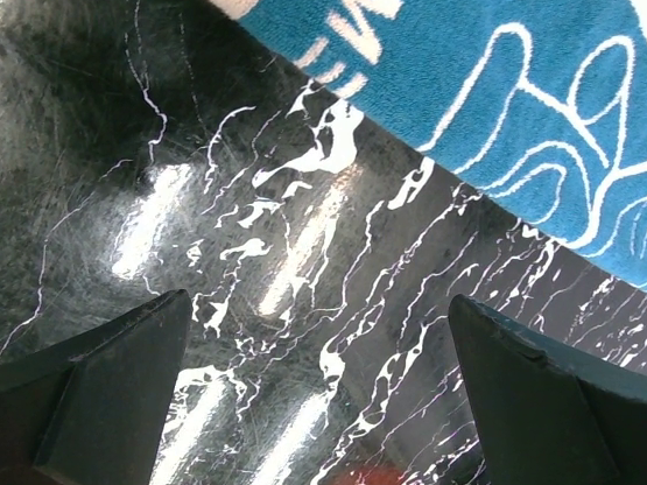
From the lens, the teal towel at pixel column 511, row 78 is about 20.7 centimetres away.
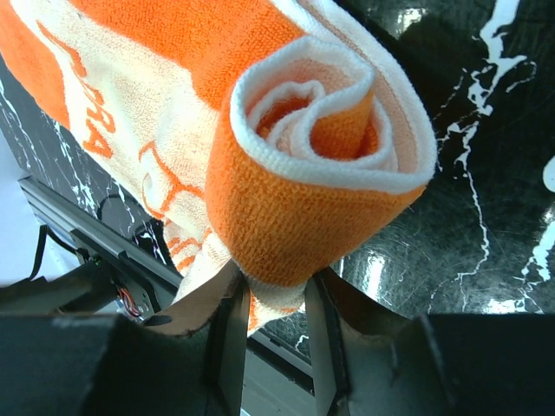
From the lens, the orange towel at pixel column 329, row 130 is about 9.8 centimetres away.
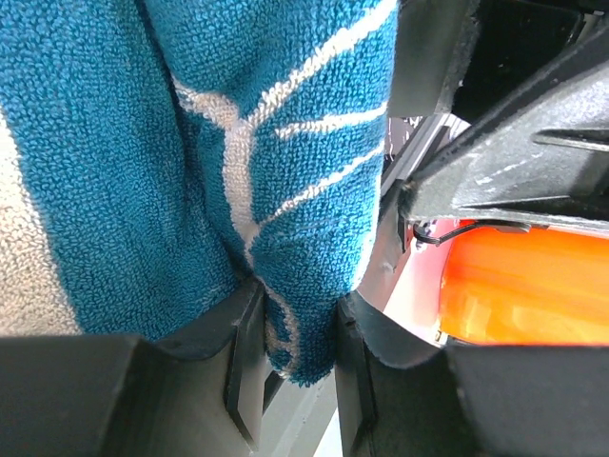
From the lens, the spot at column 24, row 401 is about 3.1 centimetres away.
